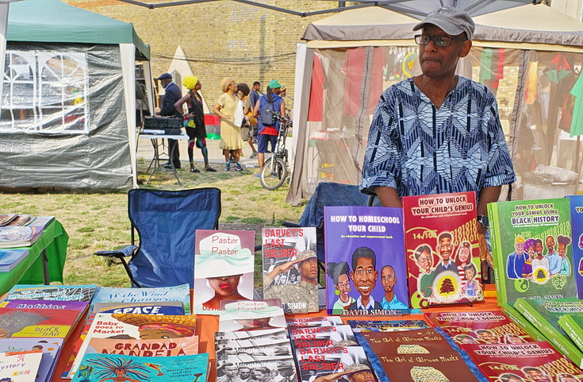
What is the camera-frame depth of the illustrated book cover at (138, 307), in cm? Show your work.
Edges: (93, 308), (184, 308)
Real size across the view ≈ 28.1 cm
Size in the image = 184 - 93 = 91 px
Focal length ≈ 510 px
Distance from the camera = focal length × real size / size in the image = 510 × 28.1 / 91 = 157.5 cm
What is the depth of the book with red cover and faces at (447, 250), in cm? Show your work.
Edges: (436, 194), (445, 305)
Real size across the view ≈ 37.9 cm
Size in the image = √((445 - 436)² + (305 - 194)²) = 111 px
Distance from the camera = focal length × real size / size in the image = 510 × 37.9 / 111 = 174.1 cm
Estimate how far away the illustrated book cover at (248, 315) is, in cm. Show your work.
Edges: (218, 316), (284, 314)
Real size across the view ≈ 19.5 cm
Size in the image = √((284 - 218)² + (316 - 314)²) = 66 px
Distance from the camera = focal length × real size / size in the image = 510 × 19.5 / 66 = 150.7 cm
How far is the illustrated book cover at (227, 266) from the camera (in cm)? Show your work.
Edges: (217, 230), (217, 314)
Real size across the view ≈ 28.1 cm
Size in the image = 314 - 230 = 84 px
Distance from the camera = focal length × real size / size in the image = 510 × 28.1 / 84 = 170.6 cm
